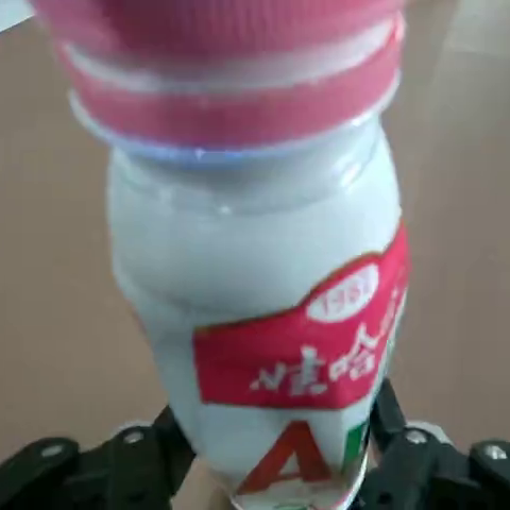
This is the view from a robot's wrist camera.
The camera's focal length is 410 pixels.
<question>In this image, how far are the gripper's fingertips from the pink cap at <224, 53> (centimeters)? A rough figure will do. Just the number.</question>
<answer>13</answer>
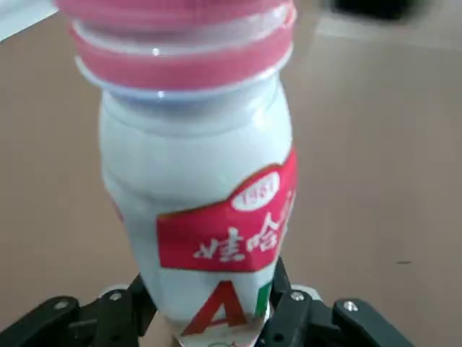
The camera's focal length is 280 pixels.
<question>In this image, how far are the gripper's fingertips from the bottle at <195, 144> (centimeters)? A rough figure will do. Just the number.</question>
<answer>12</answer>
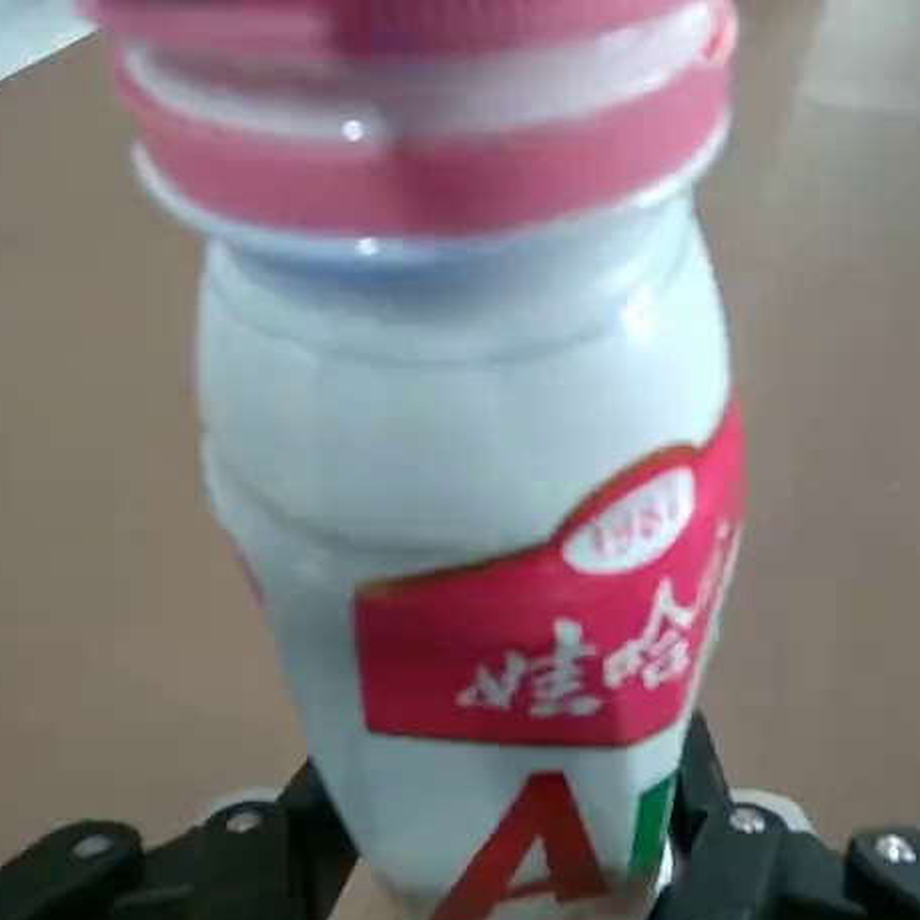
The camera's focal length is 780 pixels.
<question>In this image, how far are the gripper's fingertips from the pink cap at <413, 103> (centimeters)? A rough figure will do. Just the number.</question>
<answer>13</answer>
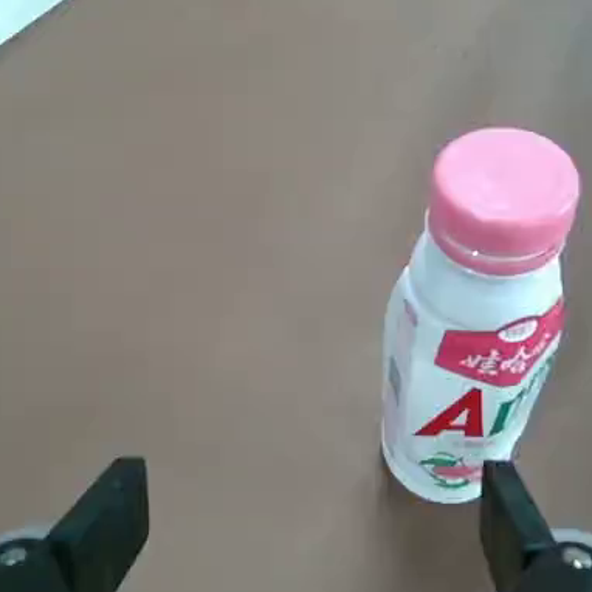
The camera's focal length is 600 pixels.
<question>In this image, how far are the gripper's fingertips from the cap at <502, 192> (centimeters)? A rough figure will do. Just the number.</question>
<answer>9</answer>
